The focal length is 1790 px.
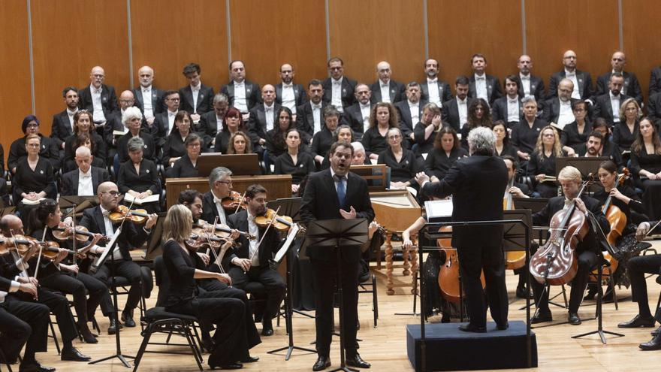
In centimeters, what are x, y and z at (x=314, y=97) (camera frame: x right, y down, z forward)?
(-19, -104, 2106)

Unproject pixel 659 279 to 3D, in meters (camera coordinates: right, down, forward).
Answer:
(2.12, 0.60, 11.52)

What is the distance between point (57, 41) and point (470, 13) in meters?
5.45

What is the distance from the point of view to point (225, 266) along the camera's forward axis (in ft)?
40.9

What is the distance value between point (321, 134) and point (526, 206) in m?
6.38

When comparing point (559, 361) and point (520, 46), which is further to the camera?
point (520, 46)

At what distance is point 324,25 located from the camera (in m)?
23.7

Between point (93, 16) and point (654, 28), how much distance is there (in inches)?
293

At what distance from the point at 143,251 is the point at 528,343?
26.2 ft

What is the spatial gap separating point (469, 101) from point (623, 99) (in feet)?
6.39

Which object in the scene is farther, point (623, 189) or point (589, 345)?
point (623, 189)

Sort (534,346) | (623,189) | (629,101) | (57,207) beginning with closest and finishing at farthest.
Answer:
(534,346)
(57,207)
(623,189)
(629,101)

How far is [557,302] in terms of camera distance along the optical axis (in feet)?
45.3

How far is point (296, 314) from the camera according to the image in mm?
13812

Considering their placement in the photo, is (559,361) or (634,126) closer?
(559,361)

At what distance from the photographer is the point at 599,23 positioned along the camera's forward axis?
2386cm

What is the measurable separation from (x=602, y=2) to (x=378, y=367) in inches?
562

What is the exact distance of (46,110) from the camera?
2284 centimetres

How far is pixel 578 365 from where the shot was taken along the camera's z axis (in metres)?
10.2

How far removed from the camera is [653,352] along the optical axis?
1066cm

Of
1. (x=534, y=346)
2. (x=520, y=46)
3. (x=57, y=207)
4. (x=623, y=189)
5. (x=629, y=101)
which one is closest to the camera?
(x=534, y=346)

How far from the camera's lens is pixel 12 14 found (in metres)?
22.6

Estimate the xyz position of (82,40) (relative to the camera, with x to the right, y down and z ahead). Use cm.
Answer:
(-319, -186, 2297)
